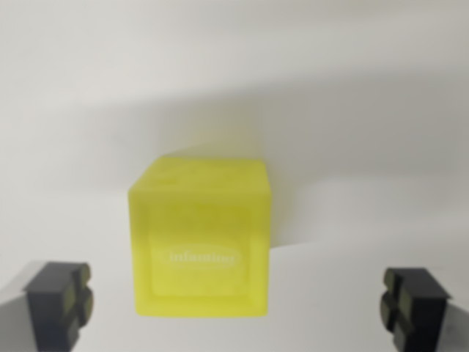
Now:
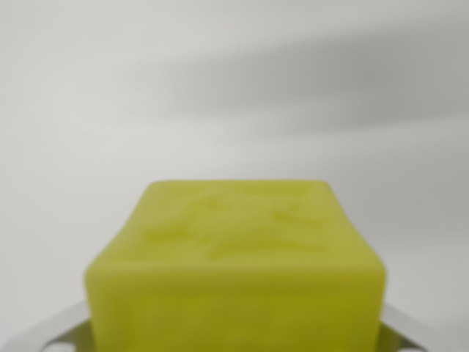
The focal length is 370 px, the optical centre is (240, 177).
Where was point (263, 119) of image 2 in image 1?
hidden
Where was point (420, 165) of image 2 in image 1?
out of view
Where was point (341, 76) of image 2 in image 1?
[383, 110]
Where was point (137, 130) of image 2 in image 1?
[29, 199]
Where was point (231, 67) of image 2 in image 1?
[191, 92]
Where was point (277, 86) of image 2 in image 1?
[271, 127]
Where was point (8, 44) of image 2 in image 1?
out of view
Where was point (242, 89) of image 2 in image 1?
[210, 131]
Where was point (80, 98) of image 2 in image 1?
out of view
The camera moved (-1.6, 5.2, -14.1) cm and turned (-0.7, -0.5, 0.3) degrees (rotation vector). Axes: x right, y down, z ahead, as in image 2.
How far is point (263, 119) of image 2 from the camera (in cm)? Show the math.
Same point in image 1: hidden, so can't triangulate
Depth ≈ 33.5 cm
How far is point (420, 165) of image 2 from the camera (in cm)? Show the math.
Same point in image 1: out of view, so can't triangulate
Depth ≈ 34.8 cm
